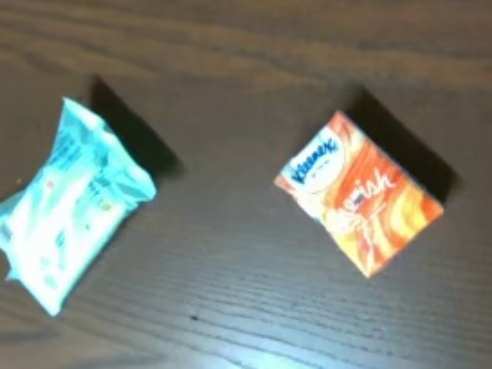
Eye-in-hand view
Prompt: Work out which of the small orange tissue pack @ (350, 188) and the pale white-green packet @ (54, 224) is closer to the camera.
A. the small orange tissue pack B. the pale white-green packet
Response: A

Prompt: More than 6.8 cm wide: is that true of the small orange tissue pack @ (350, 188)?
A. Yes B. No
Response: B

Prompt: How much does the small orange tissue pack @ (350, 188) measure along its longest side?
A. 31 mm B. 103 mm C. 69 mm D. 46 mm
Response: C

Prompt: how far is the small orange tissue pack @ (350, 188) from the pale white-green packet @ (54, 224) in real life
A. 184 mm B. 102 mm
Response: A

